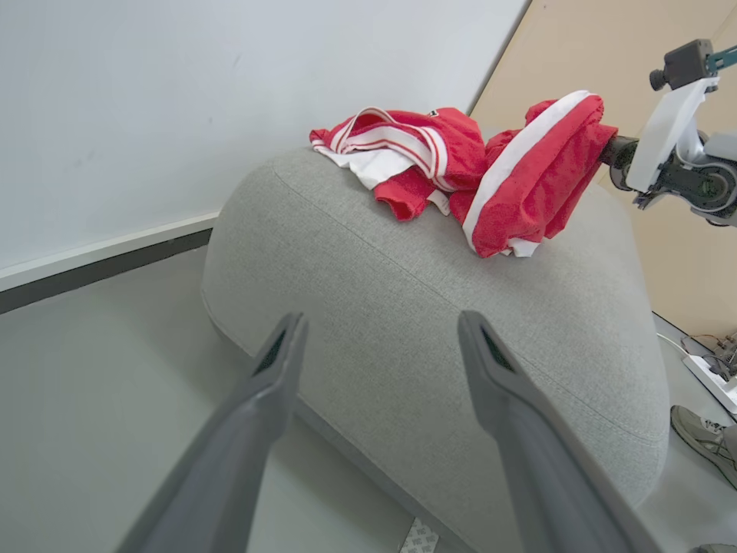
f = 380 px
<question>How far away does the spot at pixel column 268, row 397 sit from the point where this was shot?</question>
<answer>The estimated depth of the spot at pixel column 268, row 397 from the camera is 0.082 m.</answer>
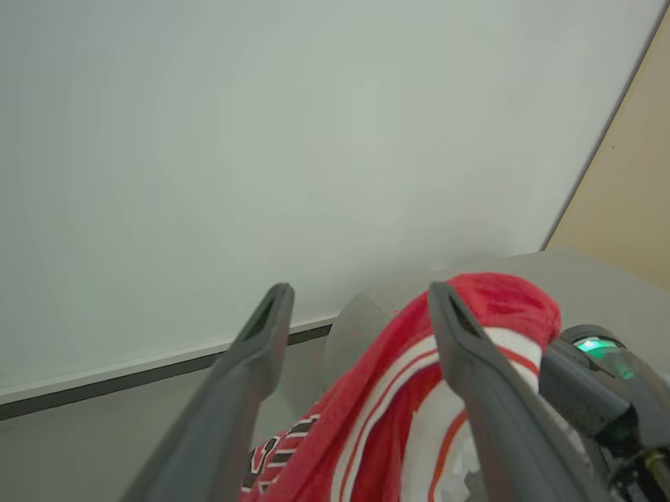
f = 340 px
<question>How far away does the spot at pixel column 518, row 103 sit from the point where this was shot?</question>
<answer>The estimated depth of the spot at pixel column 518, row 103 from the camera is 0.992 m.</answer>
